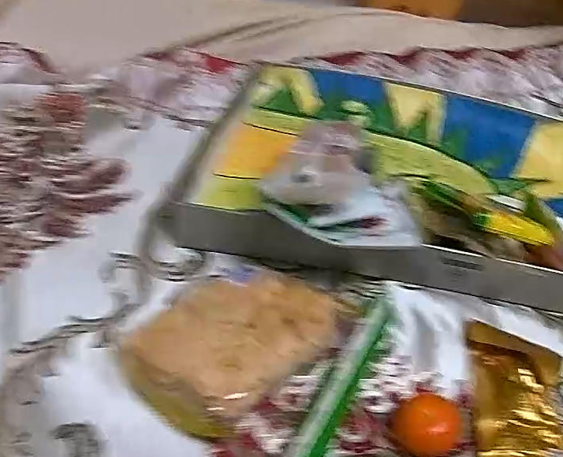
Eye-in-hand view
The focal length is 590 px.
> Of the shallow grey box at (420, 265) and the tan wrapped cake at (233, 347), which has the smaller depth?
tan wrapped cake
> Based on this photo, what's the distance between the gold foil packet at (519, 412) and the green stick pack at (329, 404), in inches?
4.1
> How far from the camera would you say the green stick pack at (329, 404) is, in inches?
10.6
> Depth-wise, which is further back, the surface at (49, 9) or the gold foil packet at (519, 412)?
surface at (49, 9)
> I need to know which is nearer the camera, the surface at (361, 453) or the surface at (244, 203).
surface at (361, 453)
